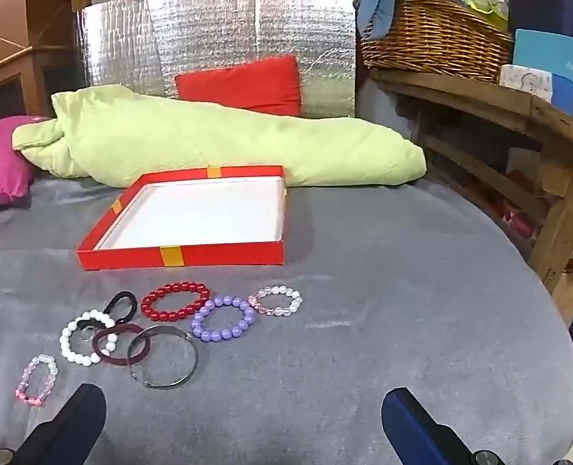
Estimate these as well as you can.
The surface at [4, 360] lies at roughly 23 cm from the camera.
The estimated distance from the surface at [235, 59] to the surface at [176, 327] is 104 cm.
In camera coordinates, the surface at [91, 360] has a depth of 24 cm.
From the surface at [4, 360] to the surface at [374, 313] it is 39 cm.
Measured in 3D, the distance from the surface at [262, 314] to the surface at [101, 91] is 69 cm.
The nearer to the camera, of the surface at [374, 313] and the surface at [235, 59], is the surface at [374, 313].
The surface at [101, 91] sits 66 cm from the camera.
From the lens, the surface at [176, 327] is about 29 cm away.
